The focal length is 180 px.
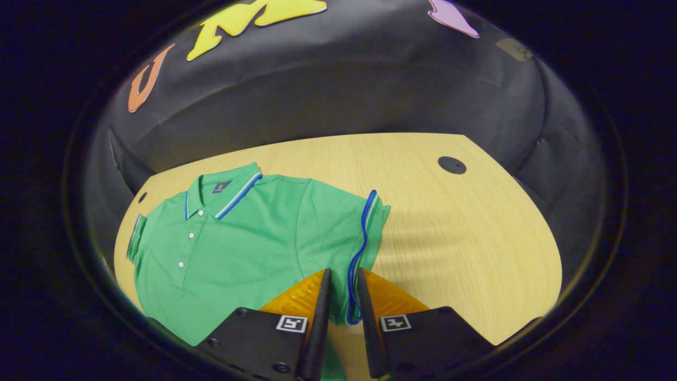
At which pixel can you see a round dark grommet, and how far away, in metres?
(452, 164), 0.244 metres

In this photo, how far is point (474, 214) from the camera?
16.0cm

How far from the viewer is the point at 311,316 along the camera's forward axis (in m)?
0.068

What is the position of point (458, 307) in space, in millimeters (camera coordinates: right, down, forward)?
(100, 108, 84)

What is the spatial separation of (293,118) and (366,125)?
0.496 feet

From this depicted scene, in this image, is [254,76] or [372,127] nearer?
[254,76]

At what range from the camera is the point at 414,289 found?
0.109 metres

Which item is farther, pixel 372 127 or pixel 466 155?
pixel 372 127

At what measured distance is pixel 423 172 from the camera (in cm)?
23.1

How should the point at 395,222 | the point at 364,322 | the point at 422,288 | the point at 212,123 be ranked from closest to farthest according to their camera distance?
1. the point at 364,322
2. the point at 422,288
3. the point at 395,222
4. the point at 212,123

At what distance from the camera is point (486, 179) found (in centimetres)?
20.7

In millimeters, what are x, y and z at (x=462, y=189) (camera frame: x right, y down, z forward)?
(172, -3, 196)

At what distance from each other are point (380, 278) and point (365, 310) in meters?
0.042

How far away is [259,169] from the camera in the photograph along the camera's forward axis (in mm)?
279

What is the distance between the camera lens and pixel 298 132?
1.134 ft

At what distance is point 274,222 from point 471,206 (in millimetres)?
239

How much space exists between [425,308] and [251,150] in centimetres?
40.9

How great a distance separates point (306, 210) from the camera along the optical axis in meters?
0.192
